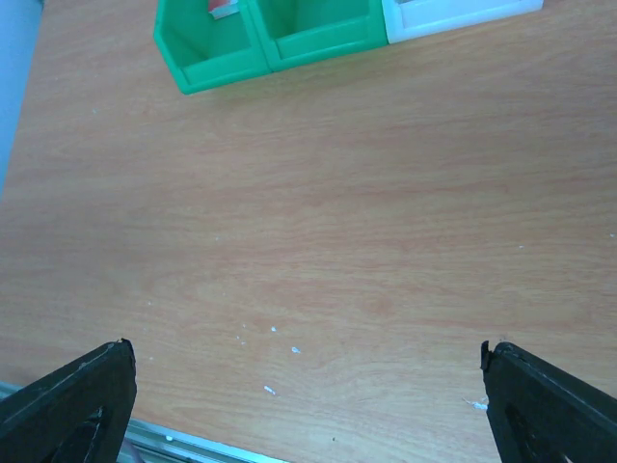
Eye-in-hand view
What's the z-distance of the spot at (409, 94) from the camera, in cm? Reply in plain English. Relative to the camera, the spot at (409, 94) sits at a depth of 35.0 centimeters.
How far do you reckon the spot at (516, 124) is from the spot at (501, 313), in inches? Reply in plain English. The spot at (516, 124) and the spot at (501, 313) are 6.0 inches apart.
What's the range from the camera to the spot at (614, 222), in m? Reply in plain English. Measured from the camera, the spot at (614, 222) is 0.265 meters away.
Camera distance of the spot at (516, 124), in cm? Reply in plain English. From where the picture was taken, the spot at (516, 124) is about 30.6 centimeters away.
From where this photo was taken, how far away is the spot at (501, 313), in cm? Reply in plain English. The spot at (501, 313) is at a depth of 28.4 centimeters.
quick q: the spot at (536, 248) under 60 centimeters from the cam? yes
